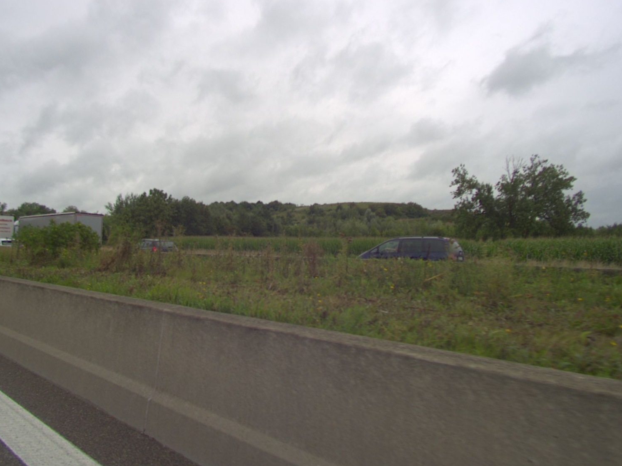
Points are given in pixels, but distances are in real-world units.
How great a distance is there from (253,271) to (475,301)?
335cm

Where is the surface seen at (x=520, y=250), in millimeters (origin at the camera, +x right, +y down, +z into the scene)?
(1728, 142, 3641)

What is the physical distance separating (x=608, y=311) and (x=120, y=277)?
608 centimetres

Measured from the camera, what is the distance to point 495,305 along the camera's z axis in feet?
11.8

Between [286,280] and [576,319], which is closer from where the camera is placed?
[576,319]

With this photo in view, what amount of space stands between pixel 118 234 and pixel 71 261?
1512 mm

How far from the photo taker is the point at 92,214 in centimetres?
3464

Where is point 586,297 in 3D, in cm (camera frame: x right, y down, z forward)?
(245, 57, 398)

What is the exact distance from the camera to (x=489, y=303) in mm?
3708

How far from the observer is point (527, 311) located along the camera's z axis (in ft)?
11.0

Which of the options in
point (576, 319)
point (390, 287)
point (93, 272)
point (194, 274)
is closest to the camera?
point (576, 319)

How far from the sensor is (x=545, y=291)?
4.41 metres

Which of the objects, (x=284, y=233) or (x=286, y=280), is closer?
(x=286, y=280)

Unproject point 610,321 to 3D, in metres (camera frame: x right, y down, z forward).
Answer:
(1.99, 0.58, 3.00)

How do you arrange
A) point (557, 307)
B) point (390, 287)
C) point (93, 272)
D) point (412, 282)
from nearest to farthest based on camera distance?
point (557, 307), point (390, 287), point (412, 282), point (93, 272)

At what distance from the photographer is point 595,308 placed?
3.62m

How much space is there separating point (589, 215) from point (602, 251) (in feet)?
209

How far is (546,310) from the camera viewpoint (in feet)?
11.3

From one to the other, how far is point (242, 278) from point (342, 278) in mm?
1350

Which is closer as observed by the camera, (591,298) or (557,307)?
(557,307)

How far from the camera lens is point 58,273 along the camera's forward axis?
6.95 m

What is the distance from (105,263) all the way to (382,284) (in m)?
5.13

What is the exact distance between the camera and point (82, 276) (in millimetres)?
6166
